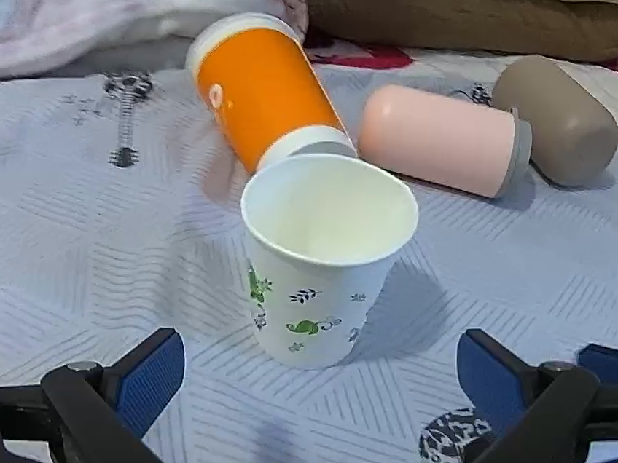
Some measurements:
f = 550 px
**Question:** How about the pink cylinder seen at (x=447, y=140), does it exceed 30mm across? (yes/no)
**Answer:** Yes

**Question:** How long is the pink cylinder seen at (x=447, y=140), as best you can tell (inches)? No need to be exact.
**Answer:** Maybe 5in.

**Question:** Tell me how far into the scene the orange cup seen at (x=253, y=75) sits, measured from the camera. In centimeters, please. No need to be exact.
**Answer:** The depth is 33cm.

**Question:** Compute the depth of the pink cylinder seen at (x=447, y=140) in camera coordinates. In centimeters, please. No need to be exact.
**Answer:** The camera is 35cm from the pink cylinder seen at (x=447, y=140).

